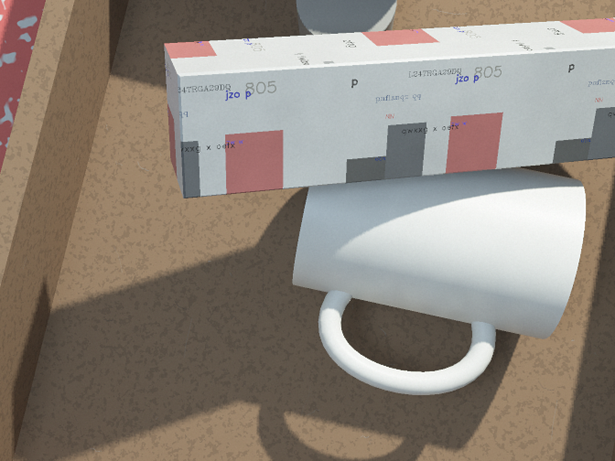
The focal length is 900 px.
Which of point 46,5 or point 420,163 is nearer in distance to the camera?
point 420,163

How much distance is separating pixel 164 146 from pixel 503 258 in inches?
7.07

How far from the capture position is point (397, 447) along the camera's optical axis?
16.72 inches

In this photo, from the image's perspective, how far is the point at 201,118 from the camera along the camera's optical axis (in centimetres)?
31.9

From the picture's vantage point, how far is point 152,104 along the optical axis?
1.476ft

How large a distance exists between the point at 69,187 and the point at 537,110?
0.715ft

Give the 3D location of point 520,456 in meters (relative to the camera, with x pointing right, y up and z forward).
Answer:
(0.099, -0.106, 0.423)

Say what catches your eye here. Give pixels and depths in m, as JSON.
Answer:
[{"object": "box", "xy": [422, 101], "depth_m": 0.338}, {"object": "mug", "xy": [443, 260], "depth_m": 0.367}]

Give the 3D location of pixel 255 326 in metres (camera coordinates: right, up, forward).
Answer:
(-0.025, -0.046, 0.434)

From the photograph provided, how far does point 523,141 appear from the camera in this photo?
35.8 centimetres

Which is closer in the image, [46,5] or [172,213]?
[46,5]

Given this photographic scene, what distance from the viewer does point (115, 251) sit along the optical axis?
0.441 metres

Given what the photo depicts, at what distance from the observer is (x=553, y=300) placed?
36.8 cm

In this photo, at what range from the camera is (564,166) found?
440mm

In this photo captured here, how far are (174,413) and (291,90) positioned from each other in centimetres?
18.4

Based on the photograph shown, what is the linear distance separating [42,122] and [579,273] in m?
0.257

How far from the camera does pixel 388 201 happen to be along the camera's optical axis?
0.368m
